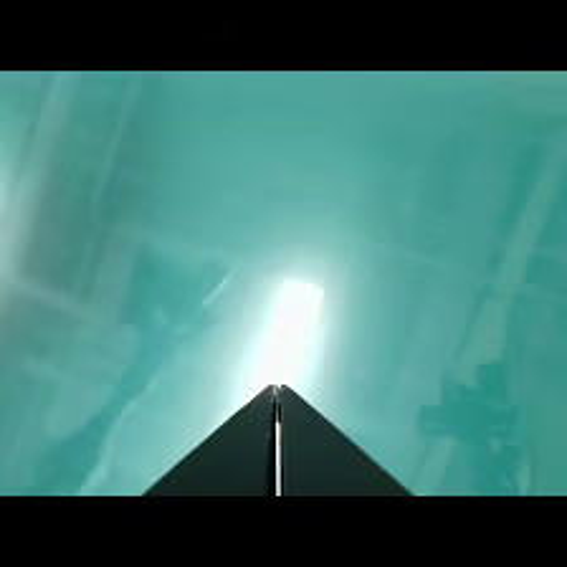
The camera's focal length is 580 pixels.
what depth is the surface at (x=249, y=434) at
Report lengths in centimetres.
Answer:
13.1 centimetres
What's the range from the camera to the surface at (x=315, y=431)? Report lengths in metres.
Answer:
0.131 metres
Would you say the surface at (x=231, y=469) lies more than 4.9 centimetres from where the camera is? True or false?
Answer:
true
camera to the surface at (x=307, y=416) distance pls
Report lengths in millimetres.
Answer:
141 millimetres
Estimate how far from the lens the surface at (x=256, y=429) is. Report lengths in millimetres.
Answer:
134 millimetres
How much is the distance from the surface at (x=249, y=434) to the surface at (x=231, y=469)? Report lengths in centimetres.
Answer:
1.9 centimetres
